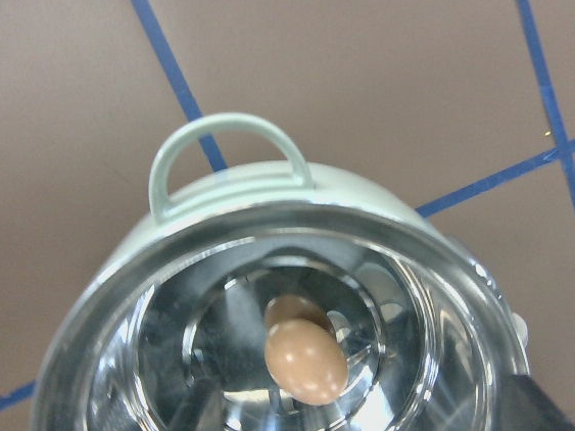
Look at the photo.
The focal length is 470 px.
Input: To centre the pot at [169, 314] in the frame, would a right or left pan of the camera help? Return JSON.
Output: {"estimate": "left"}
Input: On which side should I place a label so it stays clear of the pot at [169, 314], left or right? Return JSON.
Output: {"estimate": "right"}
